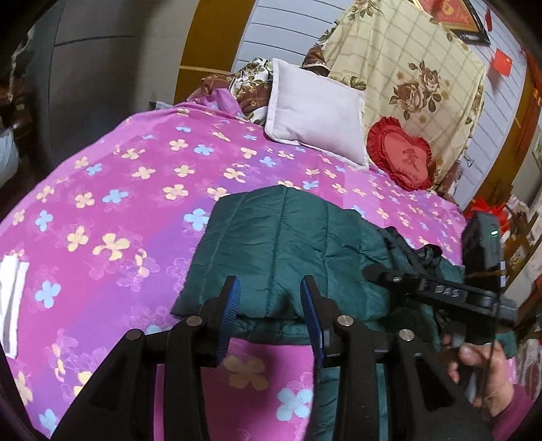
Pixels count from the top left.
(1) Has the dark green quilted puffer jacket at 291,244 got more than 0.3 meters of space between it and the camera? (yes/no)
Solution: no
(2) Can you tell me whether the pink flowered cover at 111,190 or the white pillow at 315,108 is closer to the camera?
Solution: The pink flowered cover sits closer.
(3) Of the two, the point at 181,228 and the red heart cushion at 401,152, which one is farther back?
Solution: The red heart cushion at 401,152 lies farther out.
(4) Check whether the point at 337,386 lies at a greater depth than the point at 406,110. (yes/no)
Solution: no
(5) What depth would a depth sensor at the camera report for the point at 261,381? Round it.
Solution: Close to 0.15 meters.
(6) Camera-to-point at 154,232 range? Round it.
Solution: Roughly 0.23 meters.
